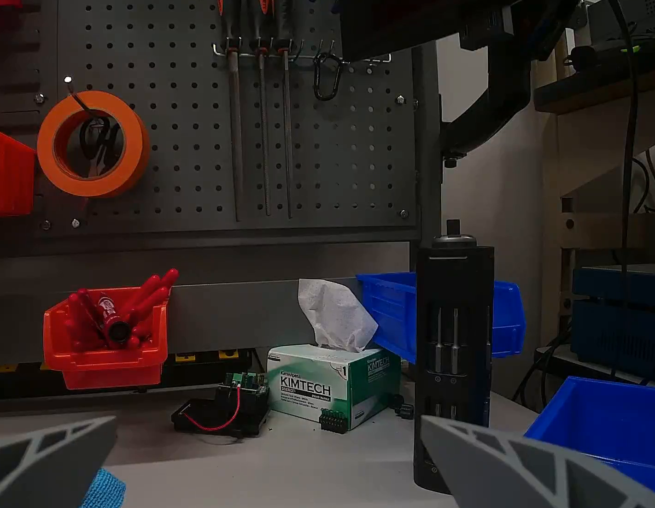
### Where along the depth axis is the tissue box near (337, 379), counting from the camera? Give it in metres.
Roughly 0.479 metres

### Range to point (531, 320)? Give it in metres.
Roughly 0.832 metres

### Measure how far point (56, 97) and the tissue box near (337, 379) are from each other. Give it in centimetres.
Roughly 46.7 centimetres

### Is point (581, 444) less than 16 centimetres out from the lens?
No

